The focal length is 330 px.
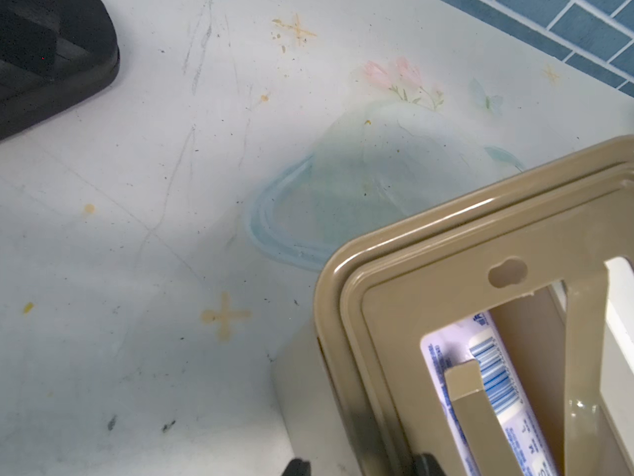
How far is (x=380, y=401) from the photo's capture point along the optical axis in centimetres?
8.7

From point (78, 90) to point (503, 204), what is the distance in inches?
7.99

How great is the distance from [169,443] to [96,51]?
181mm

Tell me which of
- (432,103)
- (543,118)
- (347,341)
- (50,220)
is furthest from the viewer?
(543,118)

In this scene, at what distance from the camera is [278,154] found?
0.231m

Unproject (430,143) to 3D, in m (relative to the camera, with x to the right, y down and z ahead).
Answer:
(0.097, -0.074, 0.281)

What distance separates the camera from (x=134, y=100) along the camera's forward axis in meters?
0.215

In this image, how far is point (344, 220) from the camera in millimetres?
227

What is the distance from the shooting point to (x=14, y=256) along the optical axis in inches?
6.63

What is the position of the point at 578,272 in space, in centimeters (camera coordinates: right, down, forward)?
(8.4, 1.0, 9.6)

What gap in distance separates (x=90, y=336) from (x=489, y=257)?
0.173m

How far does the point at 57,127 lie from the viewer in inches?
7.73

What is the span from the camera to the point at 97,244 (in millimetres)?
180

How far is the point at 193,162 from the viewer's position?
21.1 cm

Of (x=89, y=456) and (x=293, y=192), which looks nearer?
(x=89, y=456)

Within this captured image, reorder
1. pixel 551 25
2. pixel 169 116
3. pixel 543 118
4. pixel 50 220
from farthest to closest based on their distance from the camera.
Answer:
pixel 551 25, pixel 543 118, pixel 169 116, pixel 50 220

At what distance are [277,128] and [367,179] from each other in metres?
0.070

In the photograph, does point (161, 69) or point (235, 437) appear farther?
point (161, 69)

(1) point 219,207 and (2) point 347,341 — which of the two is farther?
(1) point 219,207

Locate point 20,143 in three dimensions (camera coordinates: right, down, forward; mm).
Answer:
(-141, -41, 188)

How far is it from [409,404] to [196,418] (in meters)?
0.117

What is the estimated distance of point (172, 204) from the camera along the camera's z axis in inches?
7.78

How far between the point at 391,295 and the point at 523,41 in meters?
0.485
